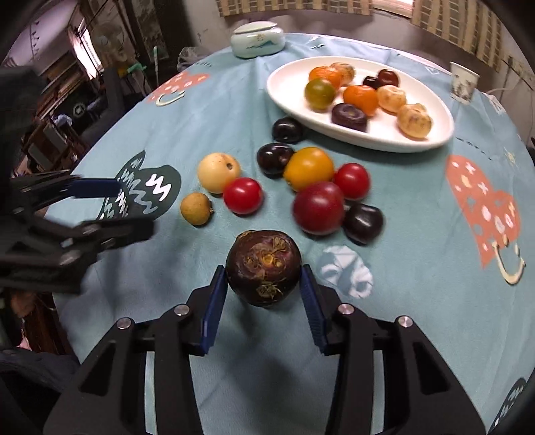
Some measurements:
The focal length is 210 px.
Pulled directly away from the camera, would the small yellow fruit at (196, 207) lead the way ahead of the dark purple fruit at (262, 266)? yes
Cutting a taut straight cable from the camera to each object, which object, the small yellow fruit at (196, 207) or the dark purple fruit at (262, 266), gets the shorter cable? the dark purple fruit
